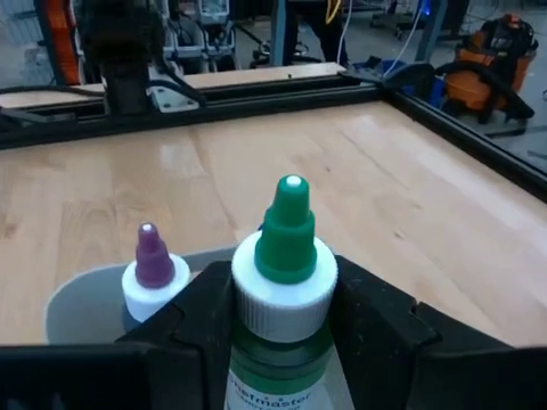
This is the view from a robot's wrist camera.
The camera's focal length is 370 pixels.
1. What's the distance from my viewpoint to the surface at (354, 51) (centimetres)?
328.4
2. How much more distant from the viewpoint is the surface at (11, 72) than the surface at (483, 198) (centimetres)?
226.8
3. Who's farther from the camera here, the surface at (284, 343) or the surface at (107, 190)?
surface at (107, 190)
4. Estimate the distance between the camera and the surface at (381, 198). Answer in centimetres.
36.8
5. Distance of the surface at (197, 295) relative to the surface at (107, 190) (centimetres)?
30.9
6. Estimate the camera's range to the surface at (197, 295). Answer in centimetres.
7.7
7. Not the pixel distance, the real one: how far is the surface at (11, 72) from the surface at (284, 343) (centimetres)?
340.4
